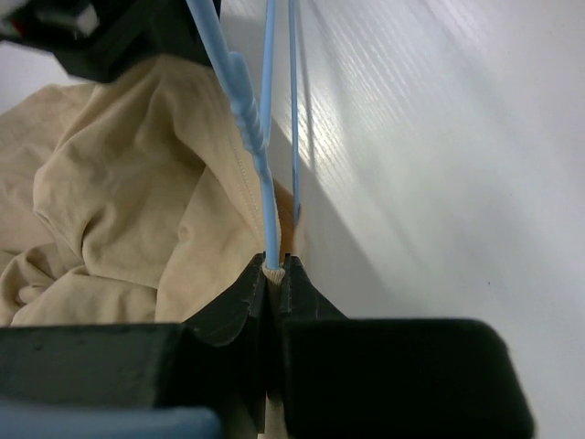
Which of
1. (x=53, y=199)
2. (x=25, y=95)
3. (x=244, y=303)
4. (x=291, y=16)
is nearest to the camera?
(x=244, y=303)

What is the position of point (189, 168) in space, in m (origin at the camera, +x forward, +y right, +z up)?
(0.256, -0.076, 0.037)

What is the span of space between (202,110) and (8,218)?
0.682ft

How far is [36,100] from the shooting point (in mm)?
289

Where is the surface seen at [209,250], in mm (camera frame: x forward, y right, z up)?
(226, -54, -19)

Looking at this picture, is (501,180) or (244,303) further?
(501,180)

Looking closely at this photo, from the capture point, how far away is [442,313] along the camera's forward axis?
23.9 cm

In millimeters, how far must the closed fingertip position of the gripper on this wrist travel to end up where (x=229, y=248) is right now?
88

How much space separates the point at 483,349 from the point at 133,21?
17.5 centimetres

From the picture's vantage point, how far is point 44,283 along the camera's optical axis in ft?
0.85

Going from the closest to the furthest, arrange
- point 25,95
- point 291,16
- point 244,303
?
point 244,303 < point 291,16 < point 25,95

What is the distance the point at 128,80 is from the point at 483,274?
27.8 cm

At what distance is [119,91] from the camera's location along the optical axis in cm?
25.5

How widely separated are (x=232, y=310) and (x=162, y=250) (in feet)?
0.53

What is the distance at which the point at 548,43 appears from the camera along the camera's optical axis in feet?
0.69

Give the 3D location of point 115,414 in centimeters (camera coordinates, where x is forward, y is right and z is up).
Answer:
(3.0, -1.5, -1.6)

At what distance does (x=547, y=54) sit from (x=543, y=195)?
0.273 ft

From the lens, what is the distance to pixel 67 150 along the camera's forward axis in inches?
8.95

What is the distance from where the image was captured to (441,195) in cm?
23.1

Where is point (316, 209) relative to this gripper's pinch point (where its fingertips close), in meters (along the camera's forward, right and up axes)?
(0.101, 0.021, 0.025)

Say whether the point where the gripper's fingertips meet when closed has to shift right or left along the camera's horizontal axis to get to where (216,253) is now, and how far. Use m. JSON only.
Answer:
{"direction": "left", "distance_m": 0.044}

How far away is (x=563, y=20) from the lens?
0.21 metres

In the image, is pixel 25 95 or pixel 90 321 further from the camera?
pixel 25 95

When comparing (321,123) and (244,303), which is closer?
(244,303)

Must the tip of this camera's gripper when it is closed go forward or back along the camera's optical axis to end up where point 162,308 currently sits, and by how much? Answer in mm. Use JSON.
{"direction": "forward", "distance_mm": 73}

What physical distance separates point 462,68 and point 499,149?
55 mm

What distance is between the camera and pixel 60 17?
12.7 cm
